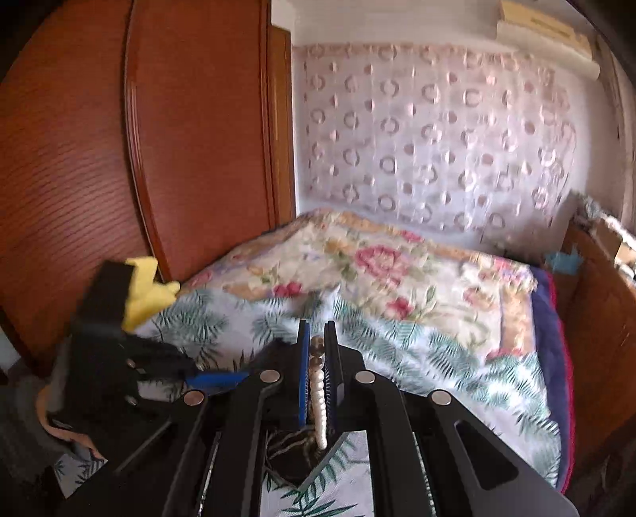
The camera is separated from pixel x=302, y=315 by 74.6 centimetres.
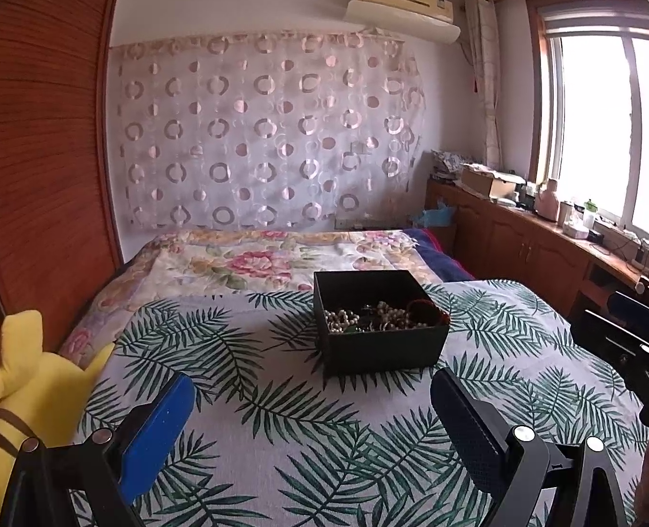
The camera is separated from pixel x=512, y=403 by 24.2 centimetres.
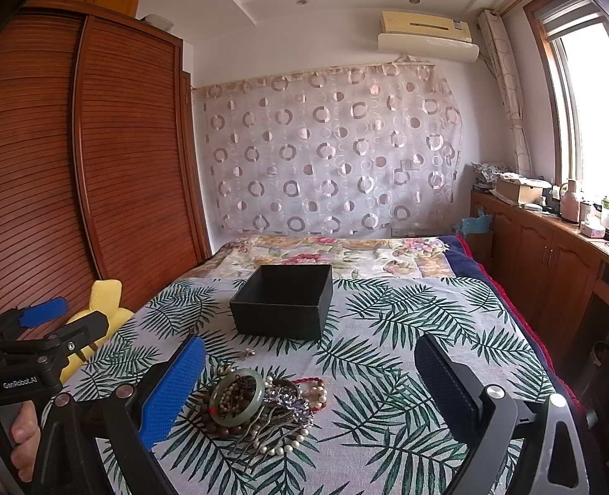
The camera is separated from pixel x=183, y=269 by 133.2 centimetres.
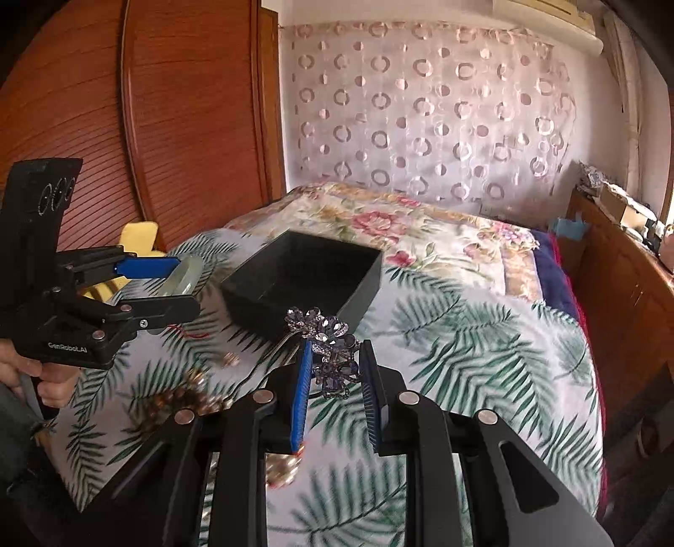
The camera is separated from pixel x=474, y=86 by 122.1 centimetres.
